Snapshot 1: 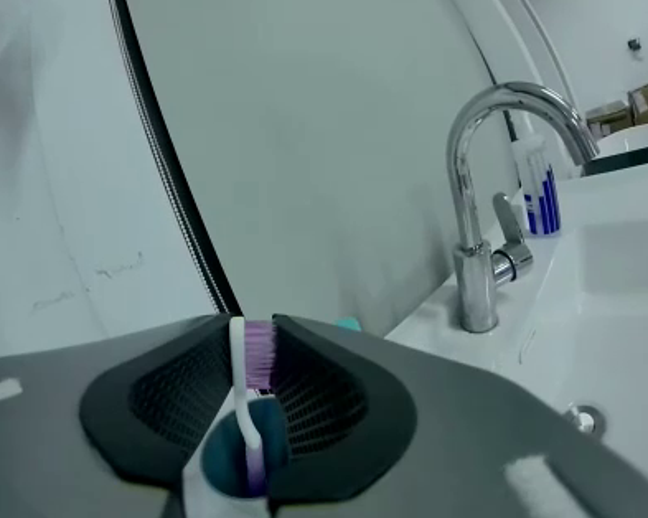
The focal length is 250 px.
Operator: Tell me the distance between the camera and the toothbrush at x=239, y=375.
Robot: 10.5 cm
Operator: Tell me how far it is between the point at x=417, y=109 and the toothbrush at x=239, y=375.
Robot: 78.4 cm
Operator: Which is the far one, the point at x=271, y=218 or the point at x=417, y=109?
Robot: The point at x=417, y=109
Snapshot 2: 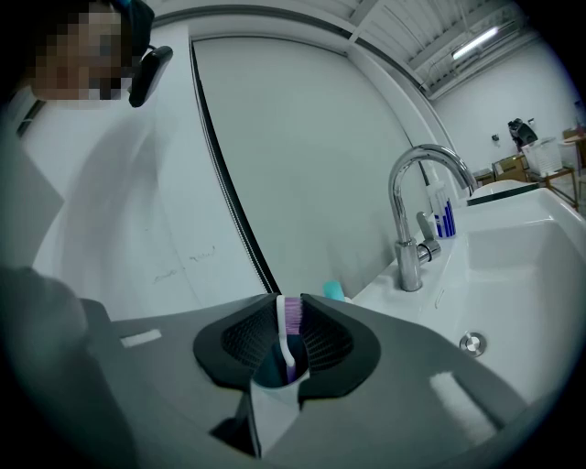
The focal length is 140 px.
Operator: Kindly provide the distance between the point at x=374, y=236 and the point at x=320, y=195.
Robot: 30.1 cm
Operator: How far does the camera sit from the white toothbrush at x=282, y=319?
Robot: 9.7 cm
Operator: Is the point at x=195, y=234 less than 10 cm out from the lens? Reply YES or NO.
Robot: NO
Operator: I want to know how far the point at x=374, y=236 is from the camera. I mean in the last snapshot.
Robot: 54.4 cm
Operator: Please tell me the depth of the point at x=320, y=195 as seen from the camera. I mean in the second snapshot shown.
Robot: 47.4 cm
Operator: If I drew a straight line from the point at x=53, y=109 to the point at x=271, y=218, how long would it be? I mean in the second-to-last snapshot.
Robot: 34.0 cm
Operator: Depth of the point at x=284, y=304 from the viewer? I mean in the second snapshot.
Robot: 9.7 cm
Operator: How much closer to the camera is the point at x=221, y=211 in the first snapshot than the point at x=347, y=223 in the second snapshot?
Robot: 13.4 cm
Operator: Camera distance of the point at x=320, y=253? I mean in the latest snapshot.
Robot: 44.1 cm
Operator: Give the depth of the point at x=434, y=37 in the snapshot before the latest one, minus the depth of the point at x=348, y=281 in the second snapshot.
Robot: 29.0 cm
